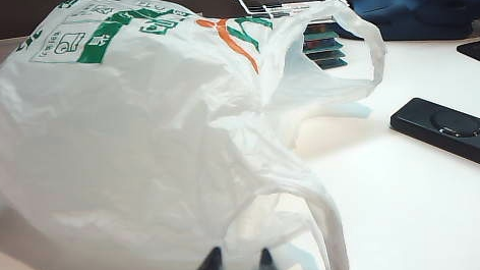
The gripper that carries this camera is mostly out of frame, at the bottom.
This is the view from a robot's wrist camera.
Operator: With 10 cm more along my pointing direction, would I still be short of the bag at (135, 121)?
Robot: Yes.
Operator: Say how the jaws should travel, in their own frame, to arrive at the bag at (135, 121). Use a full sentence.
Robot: Move the gripper 10.7 cm left, 11.8 cm down and 22.6 cm forward.
